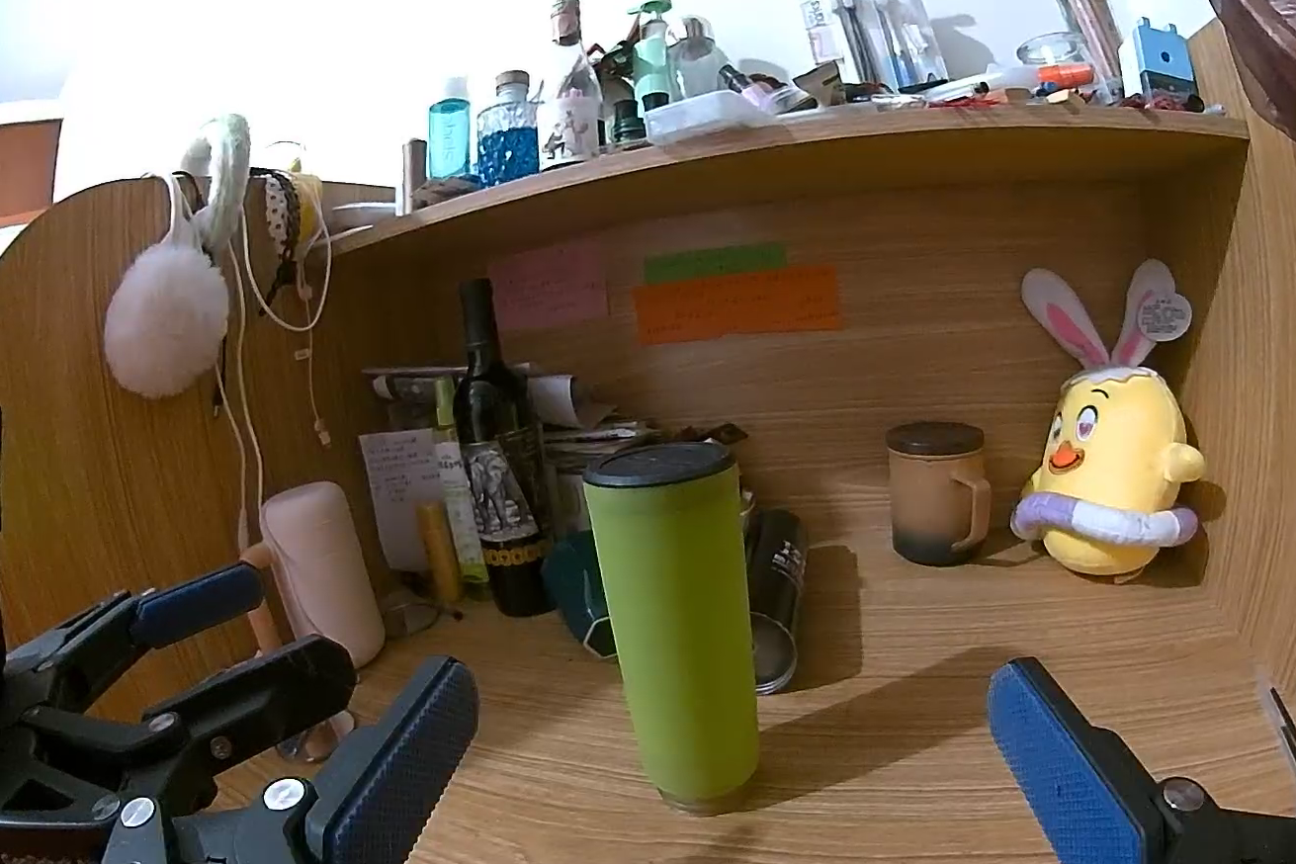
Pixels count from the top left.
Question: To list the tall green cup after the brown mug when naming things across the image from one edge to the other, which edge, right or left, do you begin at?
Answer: right

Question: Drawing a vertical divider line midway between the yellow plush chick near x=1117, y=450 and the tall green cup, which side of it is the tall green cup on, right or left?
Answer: left

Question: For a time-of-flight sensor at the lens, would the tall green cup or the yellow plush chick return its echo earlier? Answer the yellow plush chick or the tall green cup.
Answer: the tall green cup

